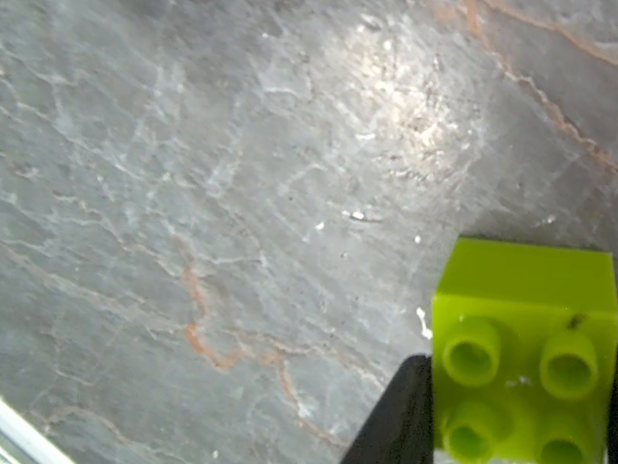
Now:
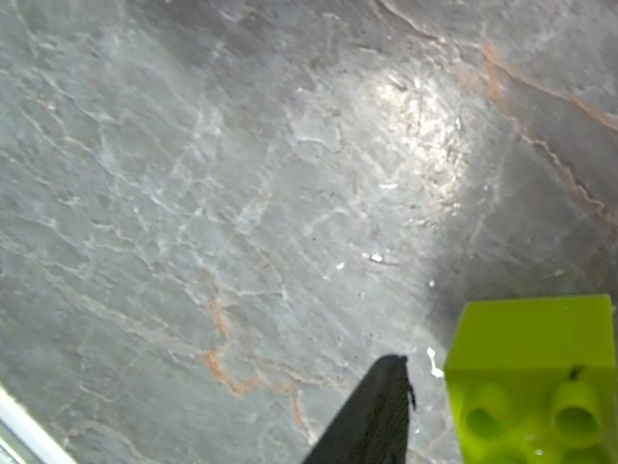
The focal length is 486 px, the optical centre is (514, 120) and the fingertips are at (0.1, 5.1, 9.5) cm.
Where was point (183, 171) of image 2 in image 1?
[146, 133]
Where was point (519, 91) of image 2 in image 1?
[500, 22]
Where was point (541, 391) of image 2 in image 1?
[533, 336]
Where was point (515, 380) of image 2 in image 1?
[506, 319]
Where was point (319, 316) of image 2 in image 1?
[301, 281]
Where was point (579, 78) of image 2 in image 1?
[564, 5]
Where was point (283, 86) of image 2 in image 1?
[246, 33]
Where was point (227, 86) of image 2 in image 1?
[187, 36]
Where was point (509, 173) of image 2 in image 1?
[493, 114]
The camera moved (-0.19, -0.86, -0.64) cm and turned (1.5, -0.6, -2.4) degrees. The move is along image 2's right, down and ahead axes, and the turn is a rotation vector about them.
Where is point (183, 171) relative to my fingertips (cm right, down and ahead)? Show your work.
Match in image 1: (146, 133)
Lens distortion: small
Without the rotation = (146, 133) rotated by (-1.5, 0.6, 2.4) degrees = (153, 130)
Parallax in y = 130 - 171 = -41 px
Pixels from centre = 130 - 120 = 10 px
Depth = (focal length * move down - pixels from centre * move ahead) / parallax = (486 * (-0.86) - 10 * (-0.64)) / (-41) = (-417.96 - (-6.4)) / (-41) = -411.56 / (-41) = 10.0 cm
Right of the camera = (x - centre x) * depth / focal length = (183 - 514) * 10.0 / 486 = -6.8 cm
Down from the camera = (y - centre y) * depth / focal length = (171 - 120) * 10.0 / 486 = 1.0 cm
Offset = (right, down, depth) - fingertips = (-6.8, 1.0, 10.0) - (0.1, 5.1, 9.5) = (-6.9, -4.1, 0.5) cm
Between the fingers? no
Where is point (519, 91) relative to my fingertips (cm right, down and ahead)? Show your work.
Match in image 1: (500, 22)
Lens distortion: small
Without the rotation = (500, 22) rotated by (-1.5, 0.6, 2.4) degrees = (509, 35)
Parallax in y = 35 - 91 = -56 px
Pixels from centre = 35 - 120 = -85 px
Depth = (focal length * move down - pixels from centre * move ahead) / parallax = (486 * (-0.86) - (-85) * (-0.64)) / (-56) = (-417.96 - 54.4) / (-56) = -472.36 / (-56) = 8.4 cm
Right of the camera = (x - centre x) * depth / focal length = (519 - 514) * 8.4 / 486 = 0.1 cm
Down from the camera = (y - centre y) * depth / focal length = (91 - 120) * 8.4 / 486 = -0.5 cm
Offset = (right, down, depth) - fingertips = (0.1, -0.5, 8.4) - (0.1, 5.1, 9.5) = (0.0, -5.6, -1.1) cm
Between the fingers? no
